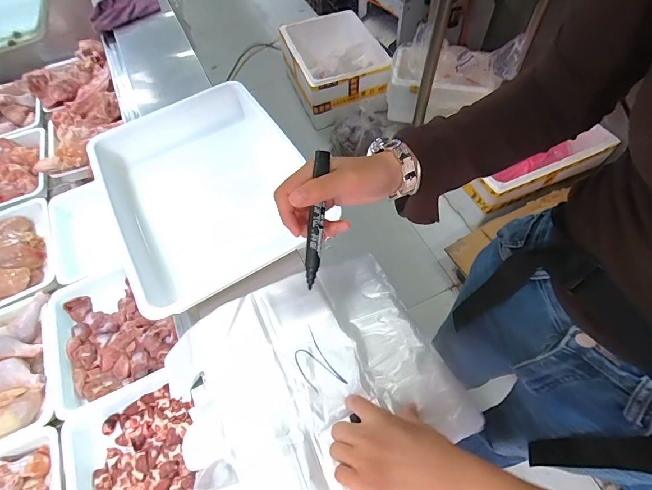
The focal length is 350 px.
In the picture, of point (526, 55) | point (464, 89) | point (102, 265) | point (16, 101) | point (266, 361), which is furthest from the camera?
point (464, 89)

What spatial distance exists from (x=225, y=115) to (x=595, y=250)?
24.81 inches

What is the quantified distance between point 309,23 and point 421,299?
1606 millimetres

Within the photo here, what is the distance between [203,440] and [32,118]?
1245mm

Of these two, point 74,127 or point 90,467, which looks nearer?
point 90,467

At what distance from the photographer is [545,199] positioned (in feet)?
4.420

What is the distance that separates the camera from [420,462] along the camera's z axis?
294 millimetres

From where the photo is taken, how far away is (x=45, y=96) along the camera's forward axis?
1.118 meters

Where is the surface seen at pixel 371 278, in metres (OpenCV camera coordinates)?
(0.068, 0.050, 0.519)

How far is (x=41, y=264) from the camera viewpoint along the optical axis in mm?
870

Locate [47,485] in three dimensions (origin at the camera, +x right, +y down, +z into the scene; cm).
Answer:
(-49.7, 42.9, 62.6)

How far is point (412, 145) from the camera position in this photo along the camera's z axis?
1.121 feet

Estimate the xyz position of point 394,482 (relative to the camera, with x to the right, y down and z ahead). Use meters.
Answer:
(0.058, 0.201, 0.298)

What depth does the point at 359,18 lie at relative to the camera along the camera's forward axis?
2011 mm

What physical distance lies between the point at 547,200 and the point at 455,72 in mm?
728

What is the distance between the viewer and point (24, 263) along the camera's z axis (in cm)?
84.6

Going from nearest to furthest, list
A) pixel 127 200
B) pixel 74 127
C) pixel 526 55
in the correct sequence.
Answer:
1. pixel 127 200
2. pixel 74 127
3. pixel 526 55

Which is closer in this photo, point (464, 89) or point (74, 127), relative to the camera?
point (74, 127)

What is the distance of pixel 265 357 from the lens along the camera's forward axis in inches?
17.48

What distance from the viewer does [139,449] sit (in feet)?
2.111

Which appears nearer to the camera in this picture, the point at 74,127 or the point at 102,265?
the point at 102,265

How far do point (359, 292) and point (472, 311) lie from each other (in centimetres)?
15.7

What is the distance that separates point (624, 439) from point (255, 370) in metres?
0.395
